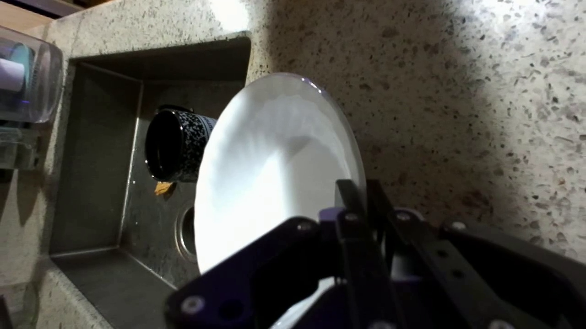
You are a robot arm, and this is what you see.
* **the surface at (545, 209) distance from lens:** 17 centimeters
* **the surface at (538, 24) distance from viewpoint:** 17 centimeters
* **spatial distance the drain located at (187, 230) to the surface at (249, 74):** 41 centimeters
* **deeper object, the drain located at (187, 230) vs the surface at (116, 249):** the surface at (116, 249)
* **closer one (the surface at (249, 74), the surface at (233, 130)):** the surface at (233, 130)
